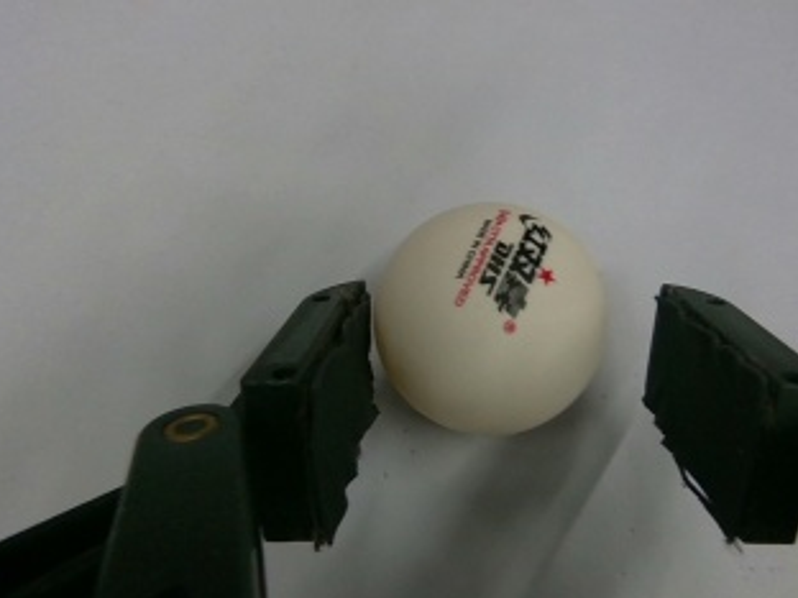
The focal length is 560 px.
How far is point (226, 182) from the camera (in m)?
0.123
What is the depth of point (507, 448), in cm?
10.9
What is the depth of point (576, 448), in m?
0.110
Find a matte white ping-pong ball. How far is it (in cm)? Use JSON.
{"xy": [489, 318], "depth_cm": 7.8}
